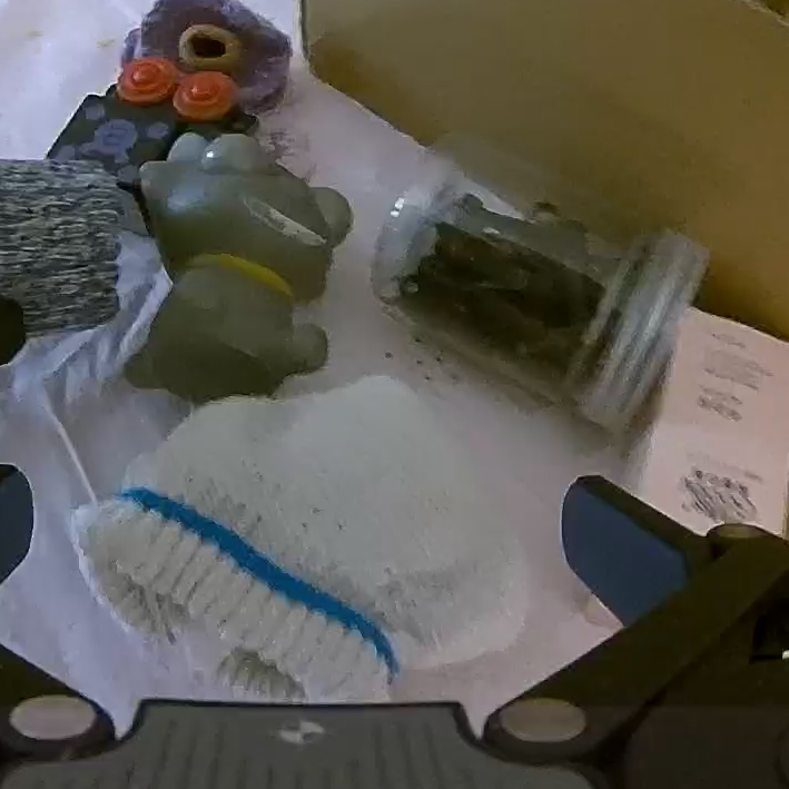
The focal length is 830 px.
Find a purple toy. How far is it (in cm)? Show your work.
Pixel: (263, 62)
Endpoints: (144, 18), (287, 73)
Apparent size = √((287 - 144)² + (73 - 18)²) = 153 px
True size ≈ 5.3 cm
Distance = focal length × true size / apparent size = 830 × 5.3 / 153 = 28.8 cm
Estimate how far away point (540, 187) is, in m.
0.24
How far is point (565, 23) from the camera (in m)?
0.20
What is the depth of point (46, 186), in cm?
19.1
